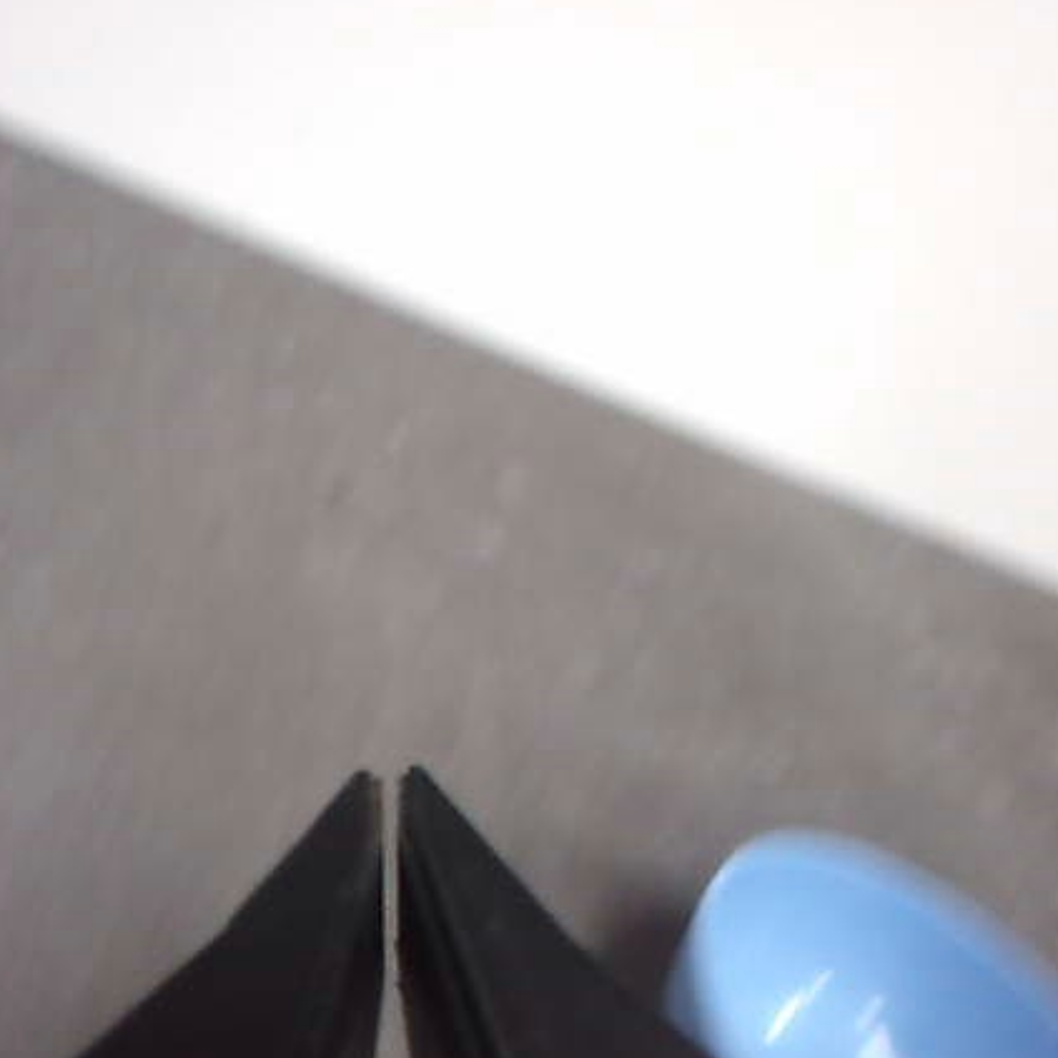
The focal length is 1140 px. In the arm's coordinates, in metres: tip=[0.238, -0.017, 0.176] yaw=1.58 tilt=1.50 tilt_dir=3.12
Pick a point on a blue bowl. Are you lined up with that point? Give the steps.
Blue bowl: at (888, 996)
Where the gripper would land if it went straight down: below the image
Gap right in the image ≈ 0.197 m
Gap up in the image ≈ 0.139 m
Image right, in the arm's axes = (cos(yaw), sin(yaw)) = (cos(1.58), sin(1.58)) = (-0.009, 1.000)
Image up, in the arm's axes = (-sin(yaw), cos(yaw)) = (-1.000, -0.009)
Move = gap right * image right + gap up * image up = 0.197 * (-0.009, 1.000) + 0.139 * (-1.000, -0.009) = (-0.141, 0.196) m
New position = tip + move = (0.238, -0.017) + (-0.141, 0.196) = (0.097, 0.179) m
Length of the move = sqrt((-0.141)^2 + 0.196^2) = 0.241 m
Lined up (within 0.02 m)? 0.241 >= 0.02, so no
